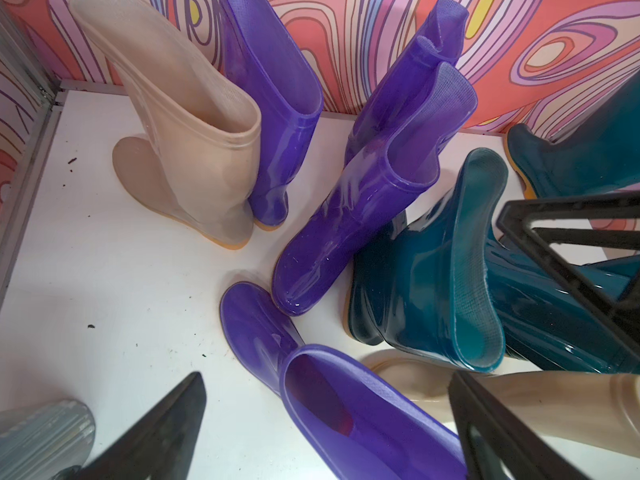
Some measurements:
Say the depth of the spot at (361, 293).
Around 0.384 meters.
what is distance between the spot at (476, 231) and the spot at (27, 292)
Around 0.524 meters.
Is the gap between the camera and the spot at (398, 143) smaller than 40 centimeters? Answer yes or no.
Yes.
